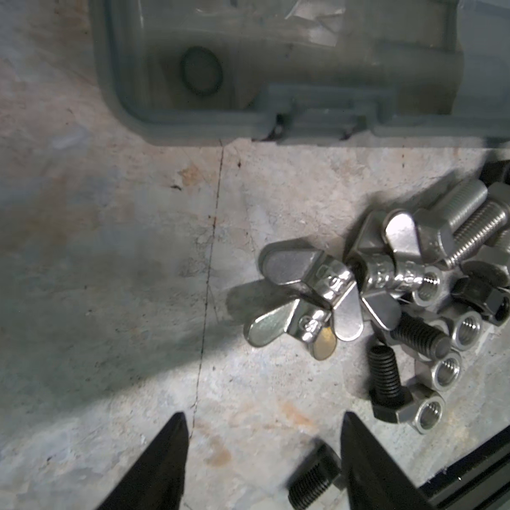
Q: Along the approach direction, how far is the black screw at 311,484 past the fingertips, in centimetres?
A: 2.3cm.
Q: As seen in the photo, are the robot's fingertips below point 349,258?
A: Yes.
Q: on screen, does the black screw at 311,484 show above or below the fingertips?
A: Below.
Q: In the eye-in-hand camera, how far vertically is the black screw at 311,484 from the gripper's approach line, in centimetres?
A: Down: 7.7cm.
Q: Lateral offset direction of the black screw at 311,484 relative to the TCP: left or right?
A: Right.
